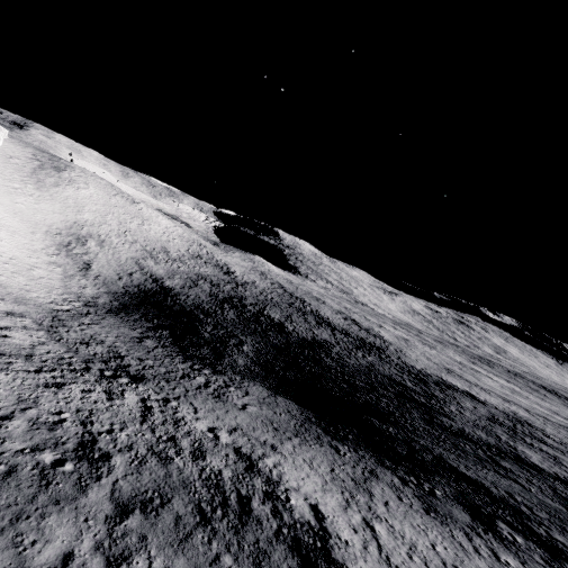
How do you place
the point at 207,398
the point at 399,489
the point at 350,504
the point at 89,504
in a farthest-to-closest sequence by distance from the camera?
the point at 207,398 > the point at 399,489 > the point at 350,504 > the point at 89,504

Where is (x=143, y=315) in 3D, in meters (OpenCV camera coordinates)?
(-21.37, 4.81, 52.89)

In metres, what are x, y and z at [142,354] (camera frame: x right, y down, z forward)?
(-14.78, 7.37, 36.38)

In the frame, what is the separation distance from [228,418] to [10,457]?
15.8 meters

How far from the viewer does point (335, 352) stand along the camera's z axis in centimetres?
6400

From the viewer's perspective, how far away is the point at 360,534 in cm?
1684

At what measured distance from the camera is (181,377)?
33450 millimetres

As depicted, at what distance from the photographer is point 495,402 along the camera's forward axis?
225 ft

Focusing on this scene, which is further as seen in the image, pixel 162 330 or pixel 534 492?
pixel 162 330

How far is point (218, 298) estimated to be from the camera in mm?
74457

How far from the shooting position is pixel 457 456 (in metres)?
34.1

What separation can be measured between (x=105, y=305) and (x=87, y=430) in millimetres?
40132

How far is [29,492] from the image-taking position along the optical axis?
10.9 m

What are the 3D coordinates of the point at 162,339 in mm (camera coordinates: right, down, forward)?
(-15691, 7098, 45143)

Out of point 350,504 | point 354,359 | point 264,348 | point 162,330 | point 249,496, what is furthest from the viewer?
point 354,359

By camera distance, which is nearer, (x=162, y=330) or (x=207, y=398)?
(x=207, y=398)

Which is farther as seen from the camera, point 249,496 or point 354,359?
point 354,359

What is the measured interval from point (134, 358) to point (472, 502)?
2935cm

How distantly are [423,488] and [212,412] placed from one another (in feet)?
50.1

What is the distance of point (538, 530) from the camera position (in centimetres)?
2445

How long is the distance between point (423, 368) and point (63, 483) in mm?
74503

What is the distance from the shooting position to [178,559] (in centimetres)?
1092

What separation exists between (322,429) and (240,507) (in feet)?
57.6
